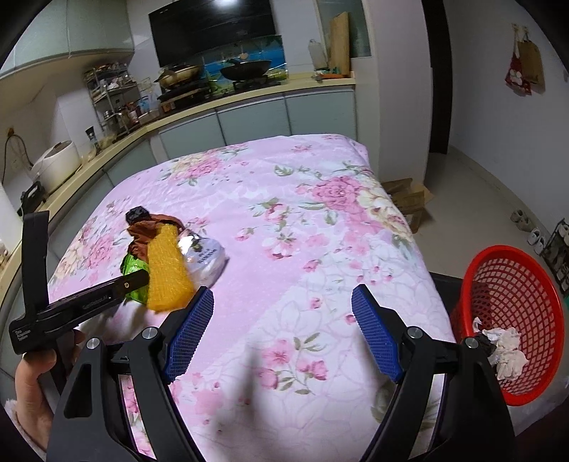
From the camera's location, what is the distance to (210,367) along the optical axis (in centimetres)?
14.3

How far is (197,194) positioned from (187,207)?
0.107 ft

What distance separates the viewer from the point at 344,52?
2.664ft

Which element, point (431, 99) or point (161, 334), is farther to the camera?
point (431, 99)

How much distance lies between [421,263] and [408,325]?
73mm

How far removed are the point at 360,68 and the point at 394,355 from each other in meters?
1.16

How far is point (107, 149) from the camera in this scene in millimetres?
845

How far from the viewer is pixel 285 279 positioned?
196 mm

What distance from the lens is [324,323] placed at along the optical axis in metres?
0.16

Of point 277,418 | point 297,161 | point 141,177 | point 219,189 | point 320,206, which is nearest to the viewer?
point 277,418

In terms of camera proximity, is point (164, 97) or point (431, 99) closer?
point (431, 99)

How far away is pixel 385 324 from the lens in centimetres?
7.9

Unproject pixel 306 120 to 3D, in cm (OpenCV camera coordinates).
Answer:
(12.3, -60.3, 105.1)

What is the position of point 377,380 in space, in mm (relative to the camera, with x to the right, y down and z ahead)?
(65, 101, 115)

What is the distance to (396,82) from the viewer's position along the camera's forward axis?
68.9 centimetres

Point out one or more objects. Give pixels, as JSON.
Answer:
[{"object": "clear packet", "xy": [204, 257]}]

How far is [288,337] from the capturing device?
15.4cm

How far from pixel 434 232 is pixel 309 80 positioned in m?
1.13
